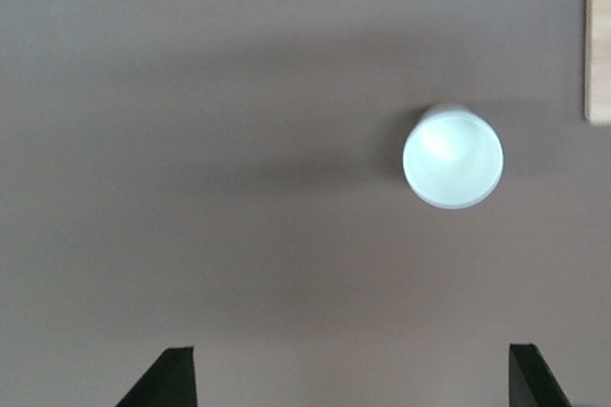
Suppose the white cup gets bumped rightward in the photo. Does that move it toward the centre?
(a) no (b) yes
a

Turning the image 90 degrees clockwise, in which half would the white cup land, bottom or top?
(a) top (b) bottom
b

